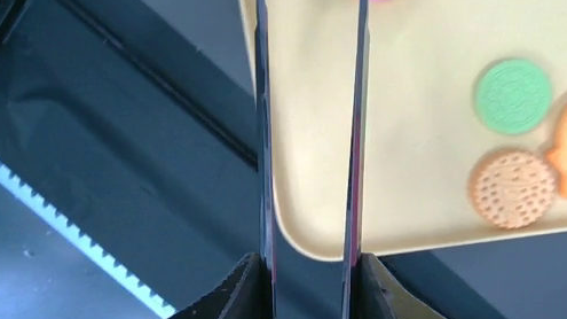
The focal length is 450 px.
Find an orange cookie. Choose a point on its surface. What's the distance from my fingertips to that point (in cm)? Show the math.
Where the fingertips would meet: at (311, 262), depth ≈ 14.9 cm
Orange cookie: at (512, 185), depth ≈ 27.1 cm
Forward = object depth - fingertip depth = 27.1 - 14.9 = 12.2 cm
Right of the fingertips ≈ 11.8 cm
Down from the fingertips ≈ -3.0 cm
Distance = √(forward² + right² + down²) = √(12.2² + 11.8² + (-3.0)²) = 17.2 cm
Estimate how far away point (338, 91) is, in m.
0.283
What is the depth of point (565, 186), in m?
0.269
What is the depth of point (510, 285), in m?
0.295
